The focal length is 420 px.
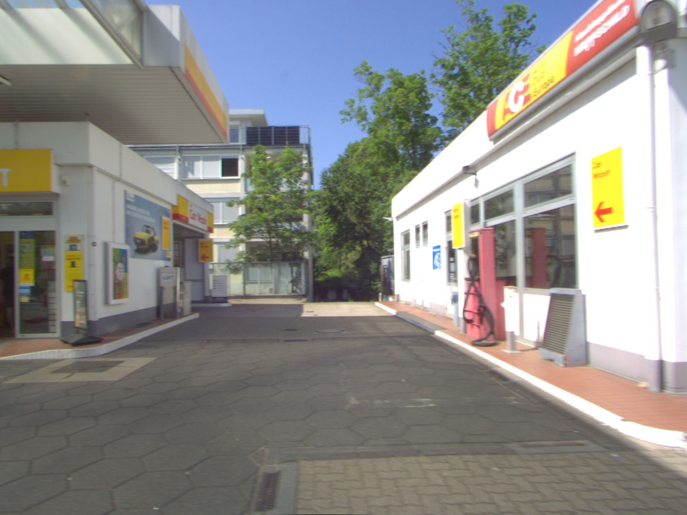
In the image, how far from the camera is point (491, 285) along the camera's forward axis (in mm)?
7881

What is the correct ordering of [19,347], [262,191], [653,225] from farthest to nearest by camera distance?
1. [262,191]
2. [19,347]
3. [653,225]

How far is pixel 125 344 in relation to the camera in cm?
825

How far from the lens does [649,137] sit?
461 centimetres

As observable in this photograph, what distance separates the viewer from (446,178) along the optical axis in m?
11.2

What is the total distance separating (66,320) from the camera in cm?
824

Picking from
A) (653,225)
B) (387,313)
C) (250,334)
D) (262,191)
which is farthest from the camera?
(262,191)

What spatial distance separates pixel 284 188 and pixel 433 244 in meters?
15.8

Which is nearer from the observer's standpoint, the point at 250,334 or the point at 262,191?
the point at 250,334

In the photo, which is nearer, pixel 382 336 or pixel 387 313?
pixel 382 336

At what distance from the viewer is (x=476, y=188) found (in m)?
9.63

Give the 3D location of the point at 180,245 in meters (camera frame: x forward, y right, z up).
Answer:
(18.29, -7.22, 0.51)

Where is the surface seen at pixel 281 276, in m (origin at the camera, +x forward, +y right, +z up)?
(23.86, -3.57, -1.06)

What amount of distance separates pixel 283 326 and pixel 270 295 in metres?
12.1

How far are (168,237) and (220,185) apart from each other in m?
14.3

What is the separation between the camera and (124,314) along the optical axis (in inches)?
393

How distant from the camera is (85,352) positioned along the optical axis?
23.5ft

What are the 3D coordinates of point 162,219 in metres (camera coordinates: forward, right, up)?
(12.54, -5.49, 1.12)

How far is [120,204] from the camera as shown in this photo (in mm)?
9870

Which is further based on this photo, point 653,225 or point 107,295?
point 107,295

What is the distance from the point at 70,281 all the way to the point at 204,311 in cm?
799

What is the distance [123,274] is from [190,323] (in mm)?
2722

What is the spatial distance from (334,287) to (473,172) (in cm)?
2824
